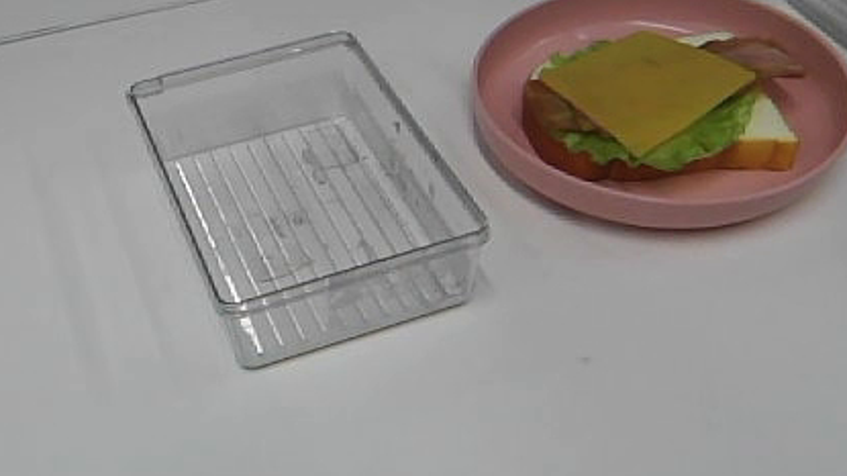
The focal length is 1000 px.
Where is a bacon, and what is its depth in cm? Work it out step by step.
Position in the image: (758, 54)
Edges: (727, 39), (797, 76)
Size in pixels = √((797 - 727)² + (76 - 39)²) = 79 px
True size ≈ 4.5 cm
Distance = focal length · true size / size in pixels = 1000 · 4.5 / 79 = 57.0 cm
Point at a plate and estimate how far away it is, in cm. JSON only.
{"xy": [821, 101], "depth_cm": 56.6}
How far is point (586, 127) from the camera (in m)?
0.54
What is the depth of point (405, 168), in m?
0.55
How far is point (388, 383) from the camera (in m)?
0.47
